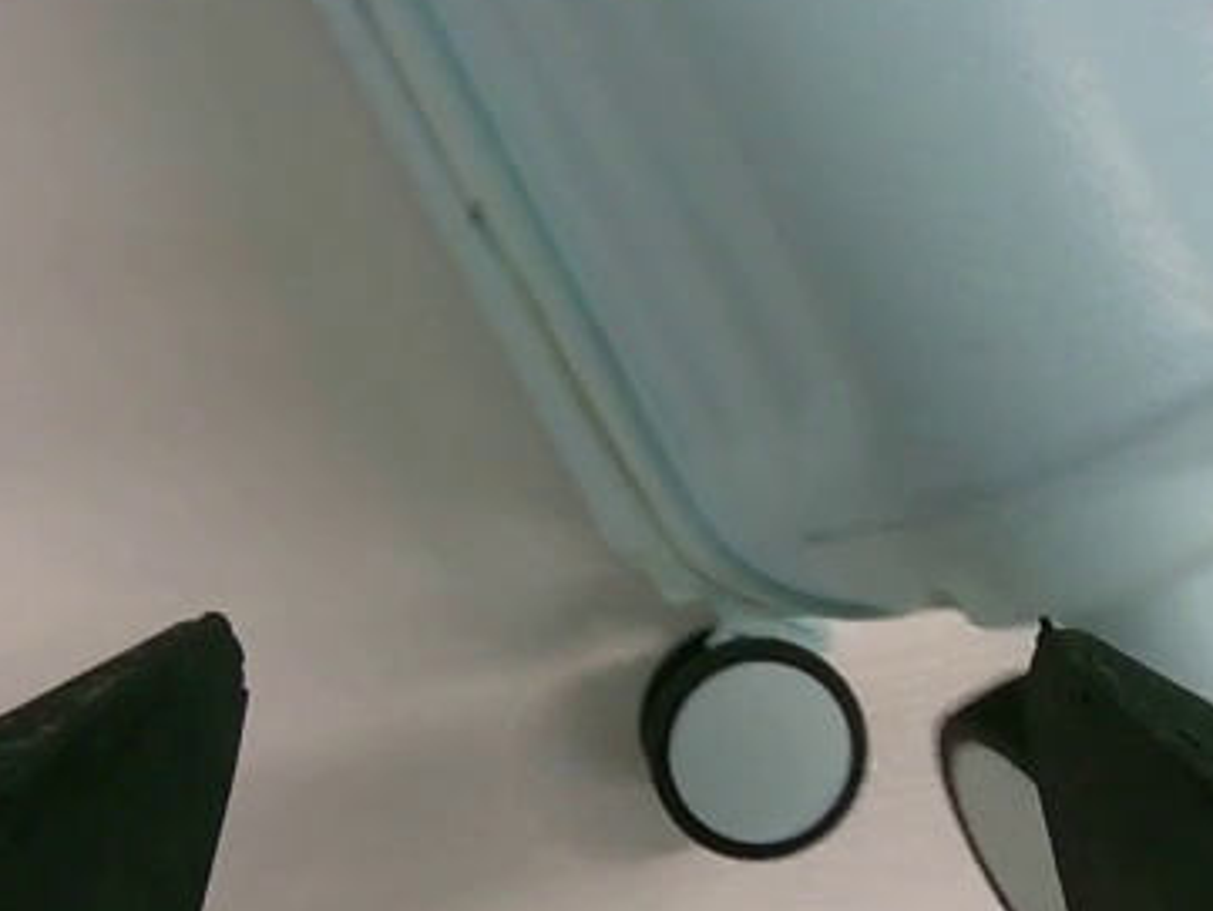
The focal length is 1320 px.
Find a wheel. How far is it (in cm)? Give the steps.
Location: (757, 747)
Endpoints: (640, 744), (868, 744)
Size in pixels = 868 - 640 = 228 px
Real size ~ 5.8 cm
Distance from the camera = focal length * real size / size in pixels = 1320 * 5.8 / 228 = 33.6 cm
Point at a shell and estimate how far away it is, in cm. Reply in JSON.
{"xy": [1063, 85], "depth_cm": 14.4}
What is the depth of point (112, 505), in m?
0.337
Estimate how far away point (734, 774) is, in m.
0.331
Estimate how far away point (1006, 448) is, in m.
0.151
